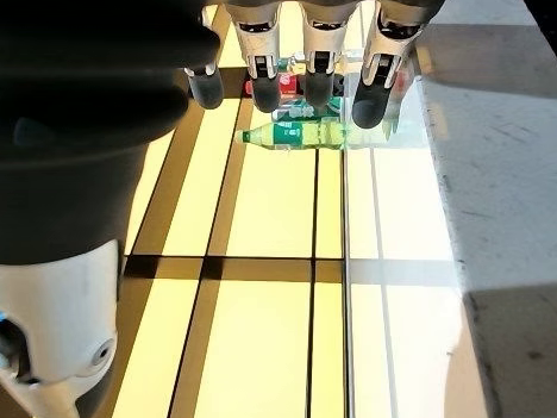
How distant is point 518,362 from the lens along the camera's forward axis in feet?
0.290

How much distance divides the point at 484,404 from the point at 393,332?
8.8 centimetres

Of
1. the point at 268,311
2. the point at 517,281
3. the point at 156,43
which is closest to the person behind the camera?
the point at 156,43

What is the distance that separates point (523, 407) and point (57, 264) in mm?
99

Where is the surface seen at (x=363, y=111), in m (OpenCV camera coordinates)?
(0.033, -0.037, 0.144)

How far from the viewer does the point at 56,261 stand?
68 mm

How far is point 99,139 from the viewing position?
0.197 ft

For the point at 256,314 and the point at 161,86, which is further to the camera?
the point at 256,314

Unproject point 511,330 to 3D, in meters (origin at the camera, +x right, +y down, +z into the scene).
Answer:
(0.056, 0.029, 0.092)

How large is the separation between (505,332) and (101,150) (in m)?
0.097

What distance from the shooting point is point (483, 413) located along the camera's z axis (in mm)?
85

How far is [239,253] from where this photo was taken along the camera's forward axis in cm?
76.4

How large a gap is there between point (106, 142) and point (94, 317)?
3.8 cm

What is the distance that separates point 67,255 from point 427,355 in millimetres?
110

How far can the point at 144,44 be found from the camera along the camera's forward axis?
0.060 m

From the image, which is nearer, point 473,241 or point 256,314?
point 473,241

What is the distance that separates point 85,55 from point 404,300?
0.142 m

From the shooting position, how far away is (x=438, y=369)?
11.4 centimetres

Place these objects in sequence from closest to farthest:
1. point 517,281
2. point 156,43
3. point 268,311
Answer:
point 156,43, point 517,281, point 268,311

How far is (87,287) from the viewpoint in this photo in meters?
0.074

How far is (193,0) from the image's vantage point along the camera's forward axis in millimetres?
63

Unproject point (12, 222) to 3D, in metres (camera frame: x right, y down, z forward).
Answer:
(-0.043, 0.002, 0.062)
